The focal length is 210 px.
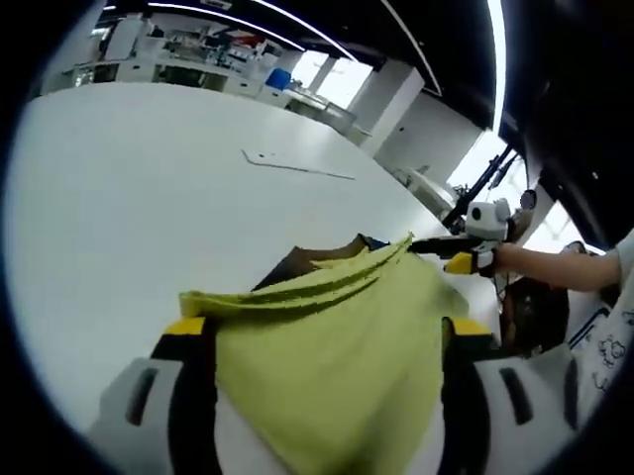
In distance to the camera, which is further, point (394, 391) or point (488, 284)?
point (488, 284)

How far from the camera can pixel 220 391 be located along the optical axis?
0.085 meters

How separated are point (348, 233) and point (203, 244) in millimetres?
200

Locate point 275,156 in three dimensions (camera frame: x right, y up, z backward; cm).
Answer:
(-9.5, 14.5, -37.3)

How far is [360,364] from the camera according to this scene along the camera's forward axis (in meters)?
0.144

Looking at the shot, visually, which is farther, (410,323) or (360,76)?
(360,76)

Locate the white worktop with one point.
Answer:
(129, 198)

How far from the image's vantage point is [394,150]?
4791 mm

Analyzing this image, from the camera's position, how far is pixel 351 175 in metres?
0.530

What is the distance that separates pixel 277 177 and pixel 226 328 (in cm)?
25.2

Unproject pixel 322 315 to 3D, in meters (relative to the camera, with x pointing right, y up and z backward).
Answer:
(-0.003, -0.069, -0.165)

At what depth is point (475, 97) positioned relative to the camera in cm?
286.3

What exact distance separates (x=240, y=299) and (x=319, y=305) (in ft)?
0.227

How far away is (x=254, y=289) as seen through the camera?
0.155 m

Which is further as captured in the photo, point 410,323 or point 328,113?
point 328,113

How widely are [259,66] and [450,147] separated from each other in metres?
4.326

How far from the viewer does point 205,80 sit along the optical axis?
1859 millimetres

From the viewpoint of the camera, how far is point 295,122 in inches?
29.12

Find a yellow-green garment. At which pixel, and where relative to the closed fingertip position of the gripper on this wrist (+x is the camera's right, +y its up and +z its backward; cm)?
(337, 346), offset (1.2, -3.9, -2.2)
